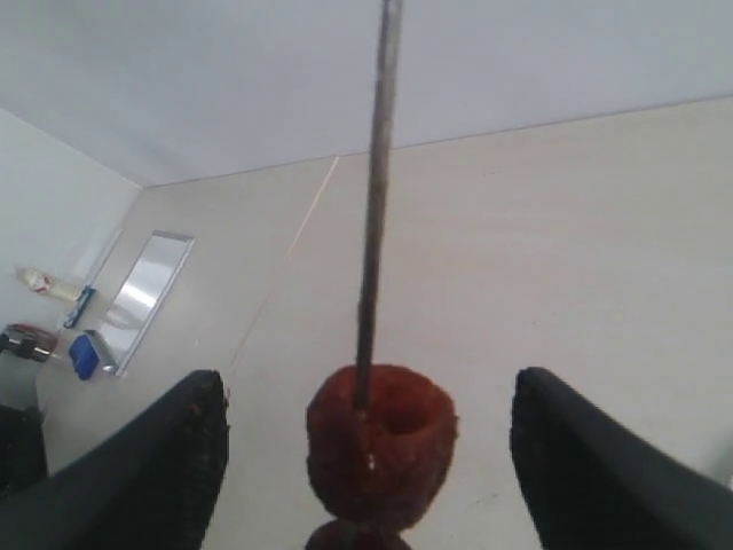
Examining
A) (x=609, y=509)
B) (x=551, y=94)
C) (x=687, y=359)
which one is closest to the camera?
(x=609, y=509)

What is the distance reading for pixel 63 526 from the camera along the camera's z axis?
6.5 centimetres

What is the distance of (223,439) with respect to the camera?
4.64 inches

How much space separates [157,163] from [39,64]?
365 mm

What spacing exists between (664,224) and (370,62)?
296 millimetres

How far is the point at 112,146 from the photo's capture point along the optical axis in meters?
1.441

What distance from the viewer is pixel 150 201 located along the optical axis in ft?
5.422

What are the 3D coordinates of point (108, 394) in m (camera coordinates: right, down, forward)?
(-0.476, 0.265, 1.057)

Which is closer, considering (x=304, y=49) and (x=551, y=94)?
(x=551, y=94)

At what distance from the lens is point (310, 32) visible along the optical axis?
52.5 centimetres

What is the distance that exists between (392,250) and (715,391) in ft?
1.082

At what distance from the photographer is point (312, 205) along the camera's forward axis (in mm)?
778

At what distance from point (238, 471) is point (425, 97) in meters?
0.421

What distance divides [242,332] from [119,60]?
1.457 feet

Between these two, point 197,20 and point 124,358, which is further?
point 124,358

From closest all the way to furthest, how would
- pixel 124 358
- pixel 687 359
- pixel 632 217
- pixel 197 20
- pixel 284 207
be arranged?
pixel 687 359 → pixel 632 217 → pixel 197 20 → pixel 284 207 → pixel 124 358

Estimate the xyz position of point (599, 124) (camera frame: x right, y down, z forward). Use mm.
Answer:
(182, -99, 440)

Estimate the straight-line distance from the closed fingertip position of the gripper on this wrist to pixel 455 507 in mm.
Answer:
288

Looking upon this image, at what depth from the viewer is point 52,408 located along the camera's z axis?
133.2 centimetres

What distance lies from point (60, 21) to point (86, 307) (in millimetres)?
1011

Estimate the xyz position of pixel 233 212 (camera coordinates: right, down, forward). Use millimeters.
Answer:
(-240, -72, 1030)

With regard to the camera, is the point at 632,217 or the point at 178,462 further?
the point at 632,217

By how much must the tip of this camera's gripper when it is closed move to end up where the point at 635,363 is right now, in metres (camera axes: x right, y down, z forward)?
(0.153, 0.030, 0.206)

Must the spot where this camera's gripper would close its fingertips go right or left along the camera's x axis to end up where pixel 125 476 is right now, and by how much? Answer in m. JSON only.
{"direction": "left", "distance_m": 0.034}

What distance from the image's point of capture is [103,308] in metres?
1.442

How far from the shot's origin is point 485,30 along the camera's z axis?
0.414 metres

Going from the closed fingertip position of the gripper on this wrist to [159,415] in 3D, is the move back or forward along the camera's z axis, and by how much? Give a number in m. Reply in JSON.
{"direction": "back", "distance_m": 0.025}
